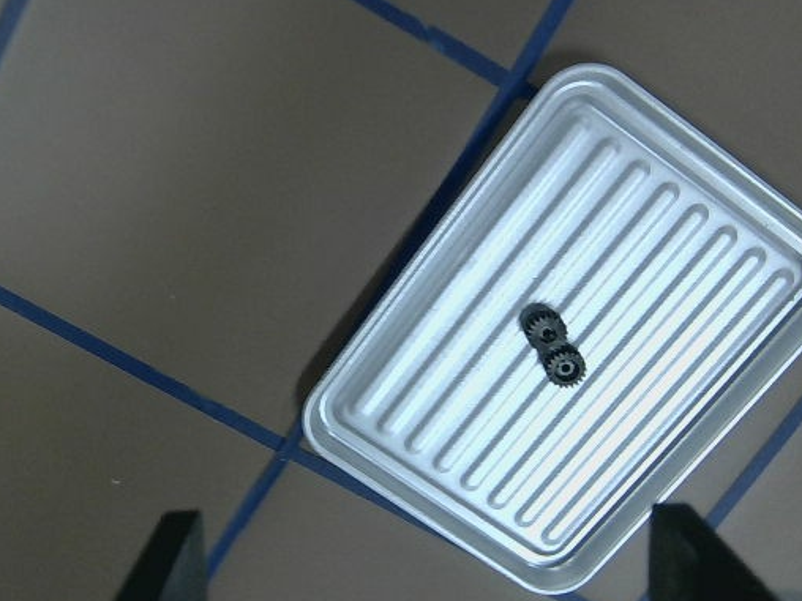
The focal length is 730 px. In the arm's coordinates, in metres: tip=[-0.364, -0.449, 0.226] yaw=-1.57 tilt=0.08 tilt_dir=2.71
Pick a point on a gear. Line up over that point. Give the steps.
Gear: pixel (562, 363)
Going straight down, the gripper lands at: (405, 287)
Offset right in the image ~ 0.084 m
Offset up in the image ~ -0.041 m
Image right, in the arm's axes = (cos(yaw), sin(yaw)) = (cos(-1.57), sin(-1.57)) = (0.001, -1.000)
Image up, in the arm's axes = (-sin(yaw), cos(yaw)) = (1.000, 0.001)
Move = offset right * image right + offset up * image up = 0.084 * (0.001, -1.000) + (-0.041) * (1.000, 0.001) = (-0.041, -0.084) m
Target = tip + move = (-0.364, -0.449) + (-0.041, -0.084) = (-0.405, -0.533) m
Distance to move = sqrt((-0.041)**2 + (-0.084)**2) = 0.093 m
Lined up before the move (within 0.02 m)? 0.093 >= 0.02, so no
